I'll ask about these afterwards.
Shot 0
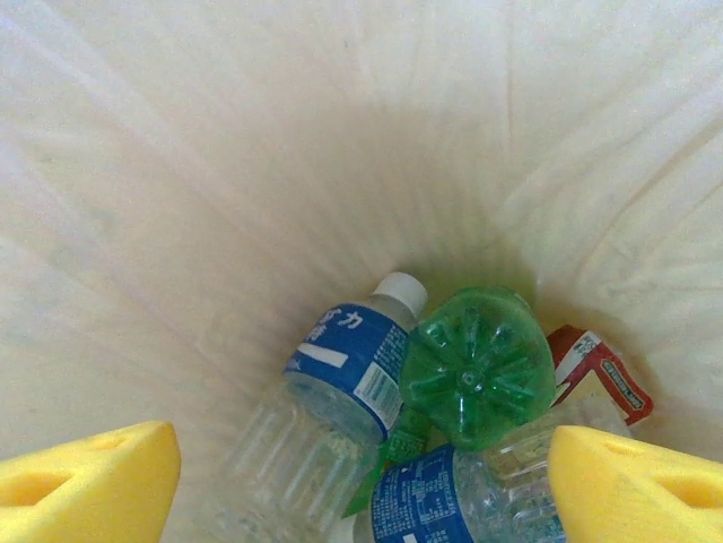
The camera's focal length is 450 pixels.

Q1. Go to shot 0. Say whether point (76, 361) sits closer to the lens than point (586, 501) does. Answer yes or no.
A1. no

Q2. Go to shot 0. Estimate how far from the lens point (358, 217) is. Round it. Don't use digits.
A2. twenty-one centimetres

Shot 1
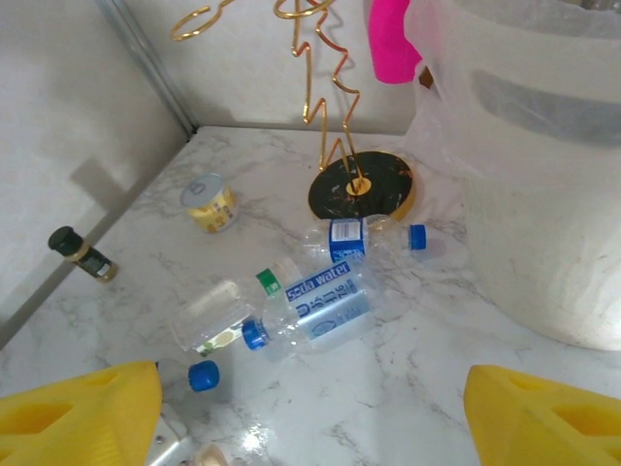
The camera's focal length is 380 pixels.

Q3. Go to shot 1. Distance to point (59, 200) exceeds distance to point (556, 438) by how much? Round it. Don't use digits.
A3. sixty-three centimetres

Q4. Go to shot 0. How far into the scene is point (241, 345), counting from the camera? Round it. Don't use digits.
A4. twenty-two centimetres

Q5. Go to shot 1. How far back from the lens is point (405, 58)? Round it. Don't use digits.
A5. forty-four centimetres

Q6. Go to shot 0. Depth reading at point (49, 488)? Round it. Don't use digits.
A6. seven centimetres

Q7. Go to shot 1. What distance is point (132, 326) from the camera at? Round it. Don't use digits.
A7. fifty-four centimetres

